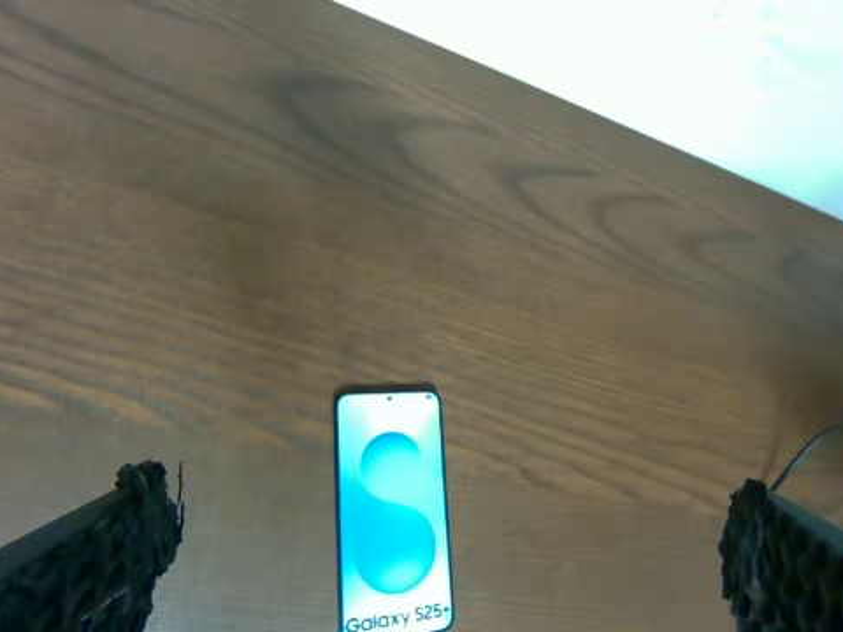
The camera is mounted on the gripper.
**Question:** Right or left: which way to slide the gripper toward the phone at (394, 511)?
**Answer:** left

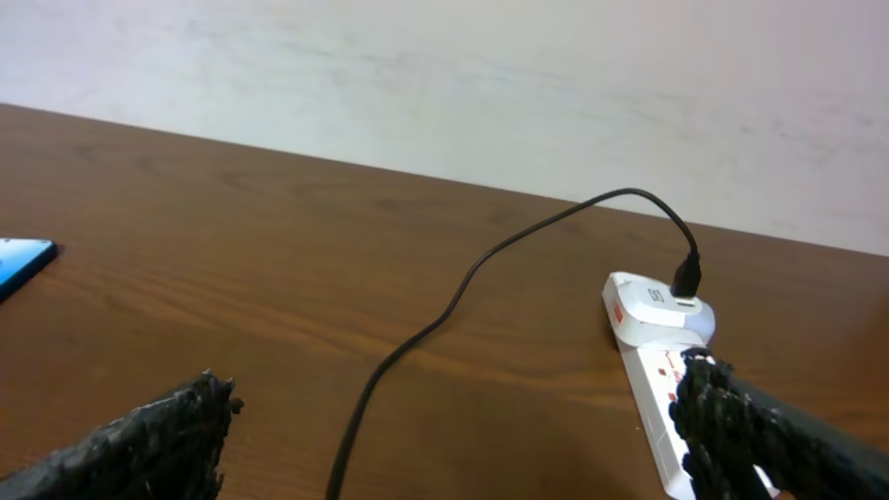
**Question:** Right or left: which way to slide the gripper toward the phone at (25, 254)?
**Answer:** left

